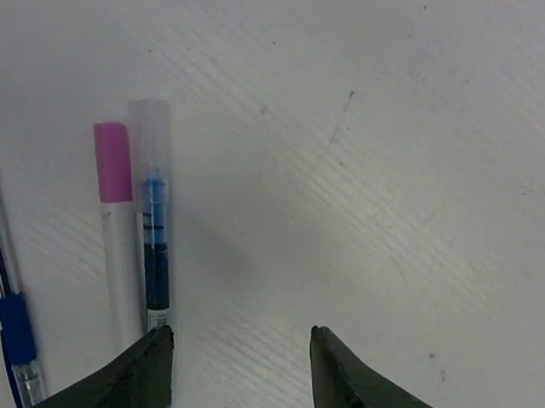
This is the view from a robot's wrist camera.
- side offset from the fingertips to the pen at column 111, row 138: left 5 cm
- the pen at column 111, row 138 ahead of fingertips along the gripper's pointing direction: 8 cm
